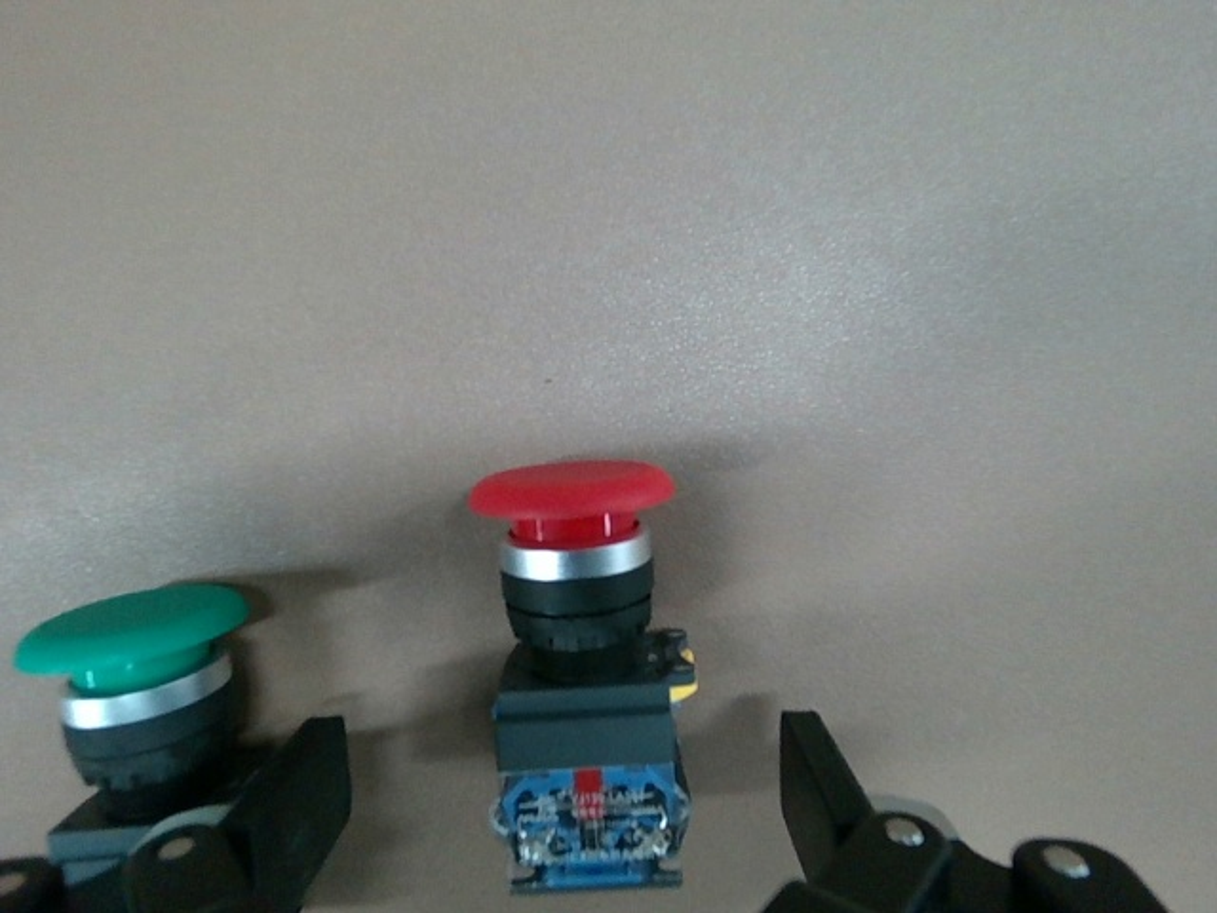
| length of the red cap seen at (560, 505) | 1.4 inches |
| depth at the green-capped button seen at (134, 641) | 5.4 inches |
| line length the red cap seen at (560, 505) to the green-capped button seen at (134, 641) | 3.3 inches |
